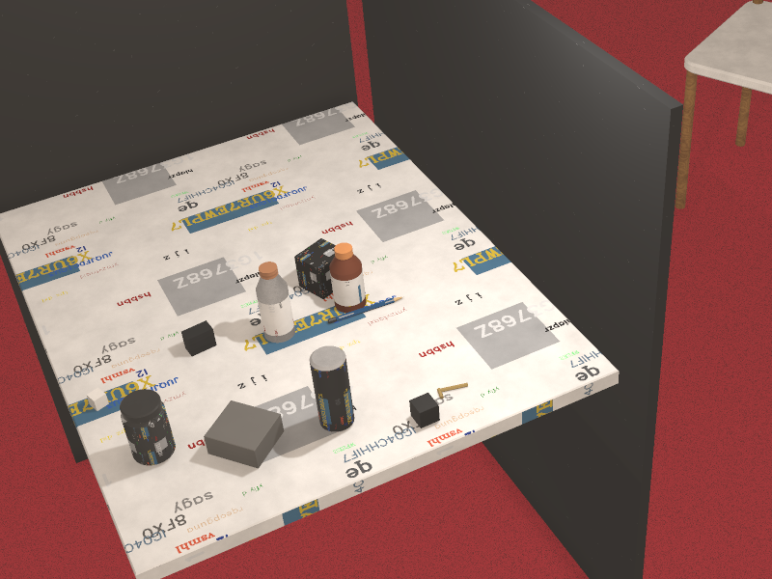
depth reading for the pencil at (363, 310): 198 cm.
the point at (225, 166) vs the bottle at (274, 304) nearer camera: The bottle at (274, 304).
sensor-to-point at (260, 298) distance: 189 cm.
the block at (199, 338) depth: 192 cm.
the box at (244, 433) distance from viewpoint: 173 cm.
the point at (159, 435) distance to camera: 171 cm.
